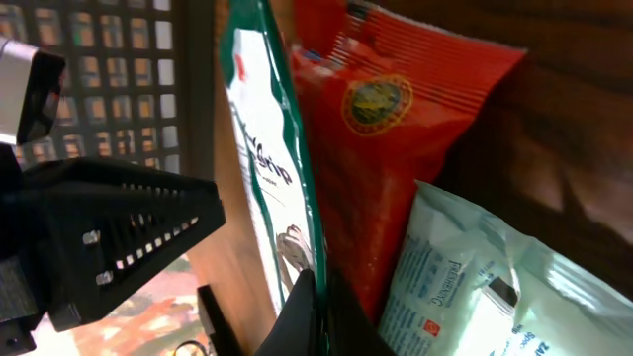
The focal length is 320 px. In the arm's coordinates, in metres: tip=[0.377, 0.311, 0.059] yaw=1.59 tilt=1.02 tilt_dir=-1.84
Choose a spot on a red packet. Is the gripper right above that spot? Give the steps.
Red packet: pixel (397, 129)
Spot straight below the gripper: (415, 259)
Error right in the image ≈ -0.005 m
Error up in the image ≈ 0.048 m
Image right, in the arm's axes = (cos(yaw), sin(yaw)) = (cos(1.59), sin(1.59)) = (-0.019, 1.000)
Image up, in the arm's axes = (-sin(yaw), cos(yaw)) = (-1.000, -0.019)
Move = error right × image right + error up × image up = -0.005 × (-0.019, 1.000) + 0.048 × (-1.000, -0.019) = (-0.048, -0.006) m
New position = tip + move = (0.377, 0.311) + (-0.048, -0.006) = (0.329, 0.305) m
Length of the move = √((-0.048)² + (-0.006)²) = 0.048 m
Lined up (within 0.02 m)? 0.048 ≥ 0.02, so no
